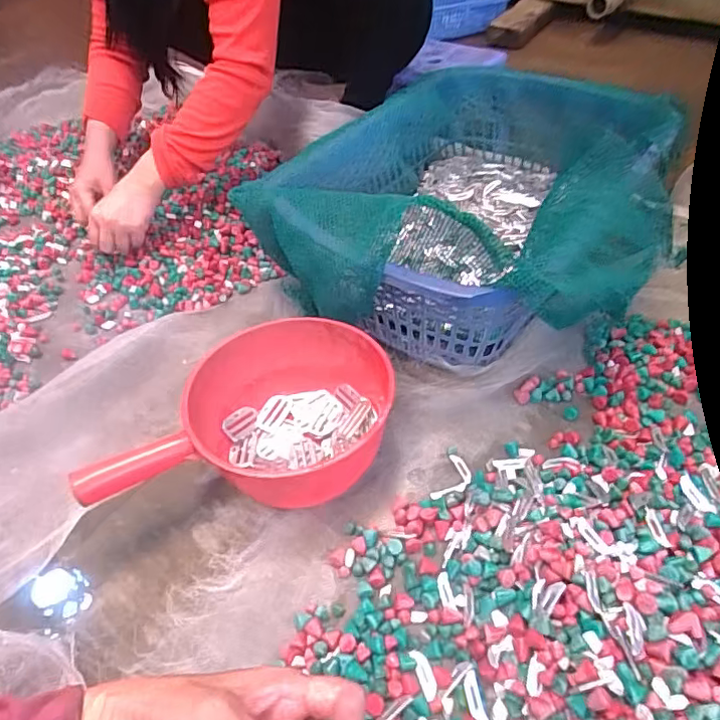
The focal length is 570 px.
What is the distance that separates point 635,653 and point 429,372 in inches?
13.16

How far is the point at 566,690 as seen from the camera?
0.397 m

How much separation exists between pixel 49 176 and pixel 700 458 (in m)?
1.034

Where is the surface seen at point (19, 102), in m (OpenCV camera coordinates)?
(-0.701, -0.531, 1.170)

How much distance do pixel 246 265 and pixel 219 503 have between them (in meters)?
0.369

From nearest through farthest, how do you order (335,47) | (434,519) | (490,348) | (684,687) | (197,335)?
(684,687)
(434,519)
(490,348)
(197,335)
(335,47)

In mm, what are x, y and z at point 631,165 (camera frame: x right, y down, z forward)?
(304, -218, 637)

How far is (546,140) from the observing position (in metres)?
0.887

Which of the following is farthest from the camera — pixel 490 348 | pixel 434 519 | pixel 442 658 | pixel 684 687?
pixel 490 348

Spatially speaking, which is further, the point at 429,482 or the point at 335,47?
the point at 335,47

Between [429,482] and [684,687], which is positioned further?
[429,482]

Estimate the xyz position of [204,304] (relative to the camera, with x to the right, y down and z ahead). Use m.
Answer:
(-0.204, -0.073, 0.746)

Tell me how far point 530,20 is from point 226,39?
5.327 ft

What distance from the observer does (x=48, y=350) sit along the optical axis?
2.319 feet

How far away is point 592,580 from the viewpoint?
1.414ft

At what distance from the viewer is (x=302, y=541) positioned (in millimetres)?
516

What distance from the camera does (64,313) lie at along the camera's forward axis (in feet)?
2.483

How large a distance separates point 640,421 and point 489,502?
0.622ft

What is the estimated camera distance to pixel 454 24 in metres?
2.016

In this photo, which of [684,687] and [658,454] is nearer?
[684,687]

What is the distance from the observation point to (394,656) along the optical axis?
440 mm

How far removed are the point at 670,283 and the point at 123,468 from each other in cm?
64.6

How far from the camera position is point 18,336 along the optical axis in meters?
0.720
